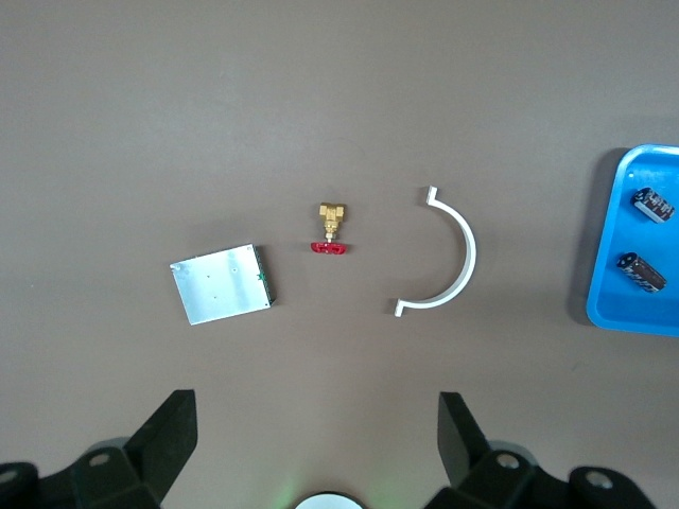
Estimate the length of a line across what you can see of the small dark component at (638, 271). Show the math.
Actual size ≈ 6.9 cm
Opposite edges: (621, 256), (660, 289)
Size in the image = √((660 − 621)² + (289 − 256)²) = 51 px
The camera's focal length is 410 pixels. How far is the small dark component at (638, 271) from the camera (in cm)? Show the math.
Distance = focal length × actual size ÷ size in the image = 410 × 6.9 ÷ 51 = 55.5 cm
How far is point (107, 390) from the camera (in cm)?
69.6
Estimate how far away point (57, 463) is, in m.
0.730
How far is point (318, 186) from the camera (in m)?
0.610
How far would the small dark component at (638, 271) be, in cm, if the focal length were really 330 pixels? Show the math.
Distance = focal length × actual size ÷ size in the image = 330 × 6.9 ÷ 51 = 44.6 cm
